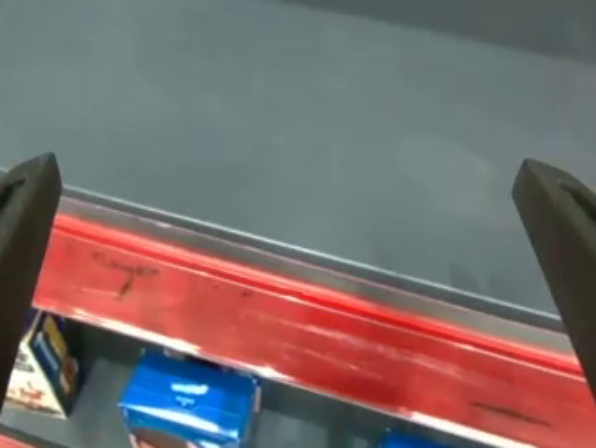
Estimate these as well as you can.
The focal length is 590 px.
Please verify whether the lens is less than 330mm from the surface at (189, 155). Yes
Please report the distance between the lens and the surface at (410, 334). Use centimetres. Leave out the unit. 18.6
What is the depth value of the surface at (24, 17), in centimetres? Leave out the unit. 24.9
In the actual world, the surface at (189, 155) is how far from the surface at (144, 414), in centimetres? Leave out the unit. 27.9
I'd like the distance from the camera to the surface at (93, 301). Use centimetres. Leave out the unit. 20.6
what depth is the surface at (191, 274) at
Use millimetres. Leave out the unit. 190
